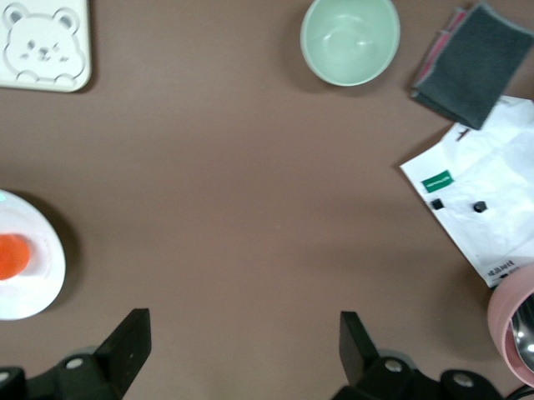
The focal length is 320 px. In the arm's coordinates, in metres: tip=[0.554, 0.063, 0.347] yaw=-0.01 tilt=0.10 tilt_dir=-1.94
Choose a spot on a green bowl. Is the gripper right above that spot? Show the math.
Green bowl: at (349, 37)
Where the gripper would land: (267, 193)
Gap right in the picture ≈ 0.117 m
Gap up in the picture ≈ 0.222 m
Picture right, in the arm's axes = (cos(yaw), sin(yaw)) = (cos(-0.01), sin(-0.01)) = (1.000, -0.010)
Picture up, in the arm's axes = (-sin(yaw), cos(yaw)) = (0.010, 1.000)
Move = gap right × picture right + gap up × picture up = 0.117 × (1.000, -0.010) + 0.222 × (0.010, 1.000) = (0.119, 0.221) m
New position = tip + move = (0.554, 0.063) + (0.119, 0.221) = (0.673, 0.284) m
Length of the move = √(0.119² + 0.221²) = 0.251 m
Lined up (within 0.02 m)? 0.251 ≥ 0.02, so no
